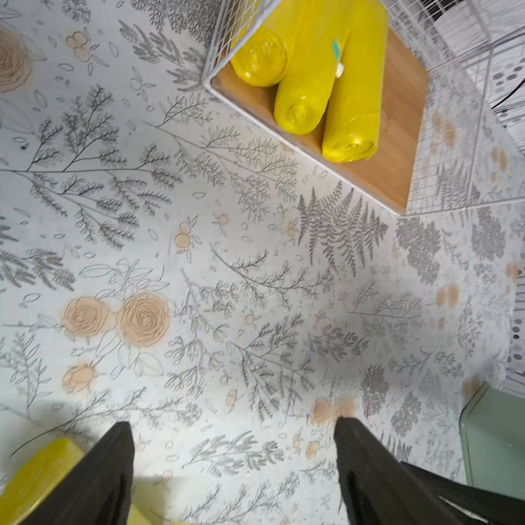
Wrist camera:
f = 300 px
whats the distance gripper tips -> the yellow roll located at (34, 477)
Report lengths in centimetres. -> around 14.2 cm
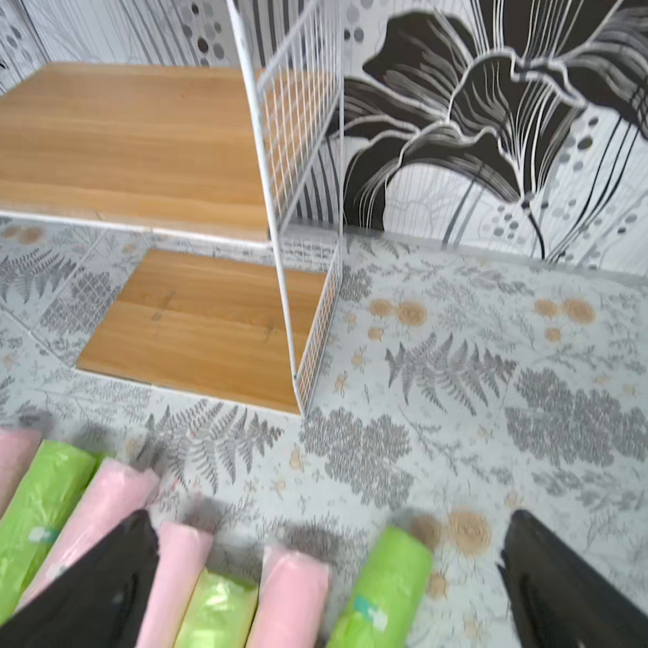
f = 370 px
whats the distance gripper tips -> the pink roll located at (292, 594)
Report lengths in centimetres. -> around 25.5 cm
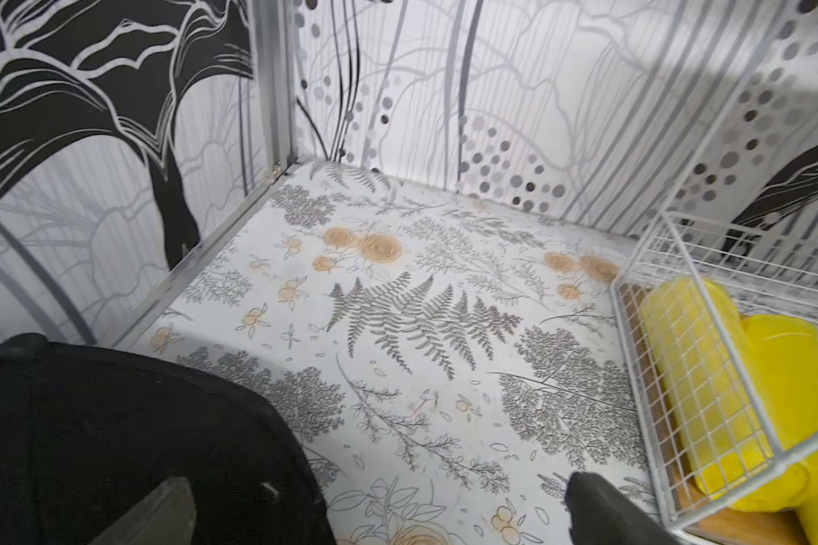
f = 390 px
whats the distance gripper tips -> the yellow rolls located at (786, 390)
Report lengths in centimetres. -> around 29.0 cm
